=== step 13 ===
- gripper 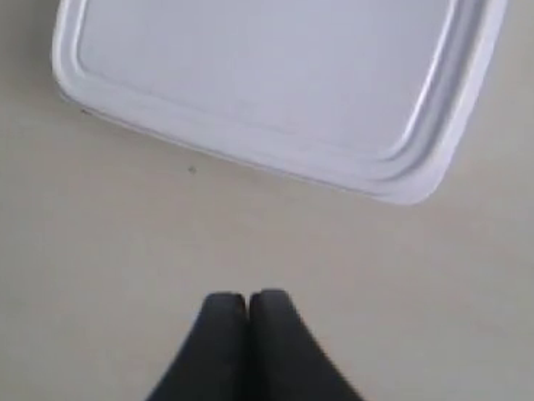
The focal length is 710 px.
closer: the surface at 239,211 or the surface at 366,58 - the surface at 366,58
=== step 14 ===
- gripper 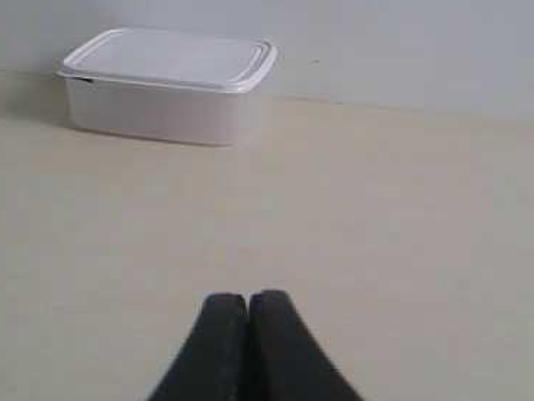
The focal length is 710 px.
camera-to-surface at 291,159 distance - 24.7 inches
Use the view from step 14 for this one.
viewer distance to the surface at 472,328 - 17.5 inches
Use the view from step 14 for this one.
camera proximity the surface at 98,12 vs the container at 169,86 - the container at 169,86
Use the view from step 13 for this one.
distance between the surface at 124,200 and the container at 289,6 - 6.1 inches
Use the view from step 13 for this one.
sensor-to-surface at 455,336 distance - 12.5 inches
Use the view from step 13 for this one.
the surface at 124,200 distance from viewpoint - 15.4 inches
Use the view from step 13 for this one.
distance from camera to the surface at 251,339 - 4.0 inches
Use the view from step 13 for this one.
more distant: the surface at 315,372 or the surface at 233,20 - the surface at 233,20
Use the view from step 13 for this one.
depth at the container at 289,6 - 11.6 inches
